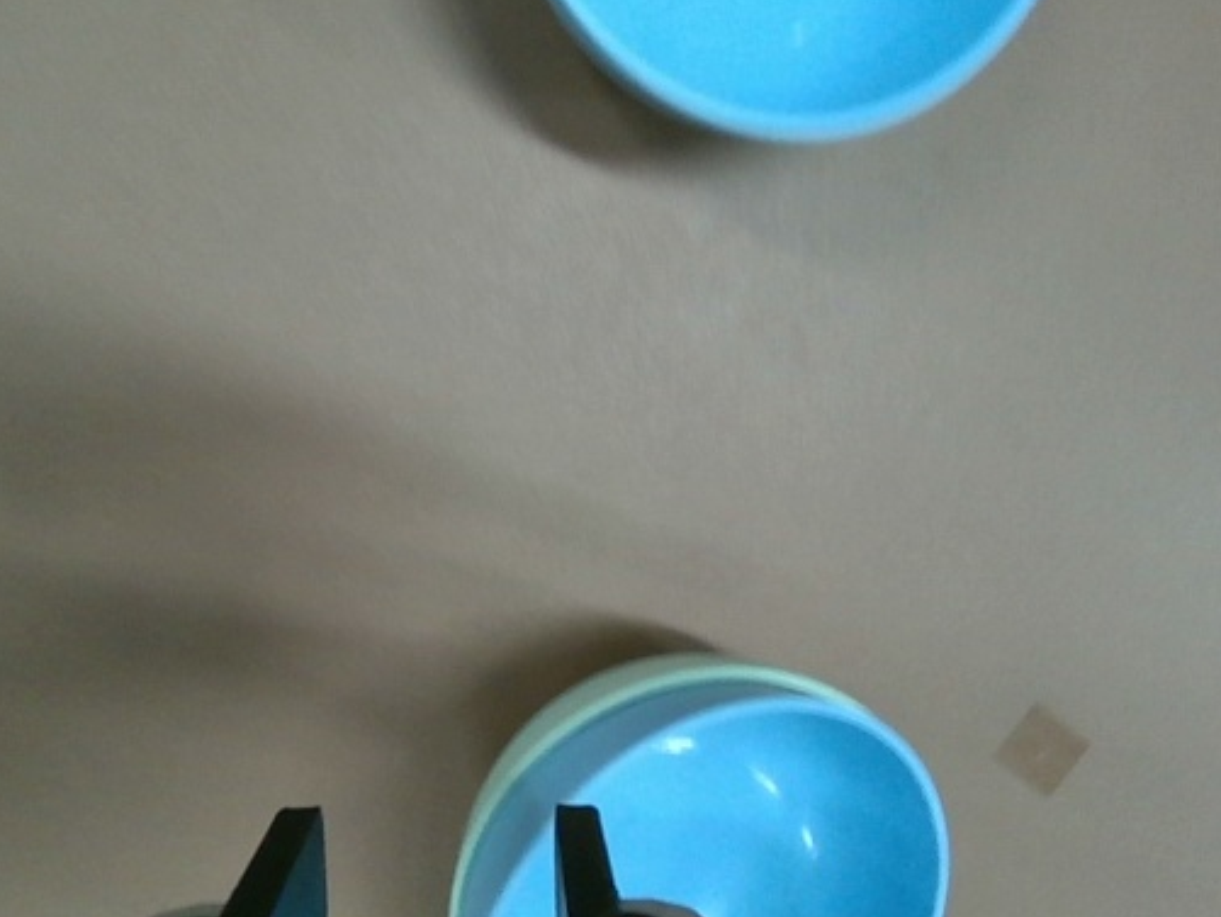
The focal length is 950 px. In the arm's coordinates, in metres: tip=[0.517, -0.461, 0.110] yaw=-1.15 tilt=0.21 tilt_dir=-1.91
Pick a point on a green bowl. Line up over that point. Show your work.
Green bowl: at (482, 828)
Where the gripper would land: (402, 627)
Gap right in the picture ~ 0.016 m
Gap up in the picture ~ -0.037 m
Picture right, in the arm's axes = (cos(yaw), sin(yaw)) = (cos(-1.15), sin(-1.15)) = (0.408, -0.913)
Picture up, in the arm's axes = (-sin(yaw), cos(yaw)) = (0.913, 0.408)
Move = gap right * picture right + gap up * picture up = 0.016 * (0.408, -0.913) + (-0.037) * (0.913, 0.408) = (-0.027, -0.030) m
New position = tip + move = (0.517, -0.461) + (-0.027, -0.030) = (0.490, -0.491) m
Distance to move = sqrt((-0.027)**2 + (-0.030)**2) = 0.040 m
Lined up before moving (within 0.02 m)? 0.040 >= 0.02, so no
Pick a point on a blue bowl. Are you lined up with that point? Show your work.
Blue bowl: at (760, 857)
Where the gripper would land: (402, 627)
Gap right in the picture ~ 0.103 m
Gap up in the picture ~ -0.073 m
Picture right, in the arm's axes = (cos(yaw), sin(yaw)) = (cos(-1.15), sin(-1.15)) = (0.408, -0.913)
Picture up, in the arm's axes = (-sin(yaw), cos(yaw)) = (0.913, 0.408)
Move = gap right * picture right + gap up * picture up = 0.103 * (0.408, -0.913) + (-0.073) * (0.913, 0.408) = (-0.025, -0.124) m
New position = tip + move = (0.517, -0.461) + (-0.025, -0.124) = (0.492, -0.585) m
Distance to move = sqrt((-0.025)**2 + (-0.124)**2) = 0.126 m
Lined up (within 0.02 m)? 0.126 >= 0.02, so no
